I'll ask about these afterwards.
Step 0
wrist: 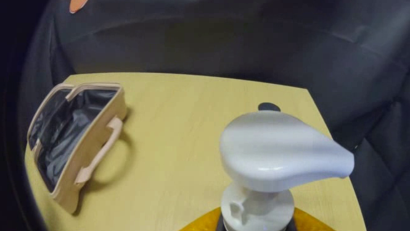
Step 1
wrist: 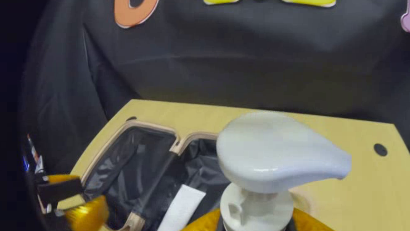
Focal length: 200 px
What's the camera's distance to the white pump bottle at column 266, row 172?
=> 6.6 centimetres.
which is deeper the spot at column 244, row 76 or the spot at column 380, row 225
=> That's the spot at column 244, row 76.
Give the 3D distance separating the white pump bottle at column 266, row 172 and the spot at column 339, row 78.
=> Looks like 59.7 centimetres.
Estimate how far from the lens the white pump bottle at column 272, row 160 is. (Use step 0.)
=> I'd say 6.9 centimetres.
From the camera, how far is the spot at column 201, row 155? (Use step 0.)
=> The depth is 34.4 centimetres.
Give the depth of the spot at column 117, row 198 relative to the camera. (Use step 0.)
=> About 27.2 centimetres from the camera.
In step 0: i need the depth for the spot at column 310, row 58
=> Somewhere near 55.3 centimetres.
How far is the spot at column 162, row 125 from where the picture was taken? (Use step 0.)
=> That's 41.2 centimetres.
